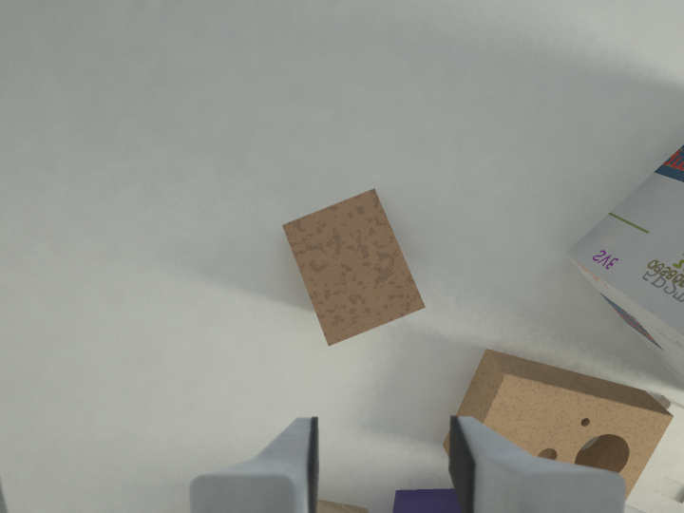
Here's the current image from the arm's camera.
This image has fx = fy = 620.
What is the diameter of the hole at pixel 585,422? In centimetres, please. 0.5 centimetres
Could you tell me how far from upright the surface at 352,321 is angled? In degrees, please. 55 degrees
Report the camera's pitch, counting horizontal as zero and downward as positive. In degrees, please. 69 degrees
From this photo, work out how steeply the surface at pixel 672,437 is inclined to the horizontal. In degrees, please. 0 degrees
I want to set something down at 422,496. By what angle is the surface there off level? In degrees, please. 90 degrees
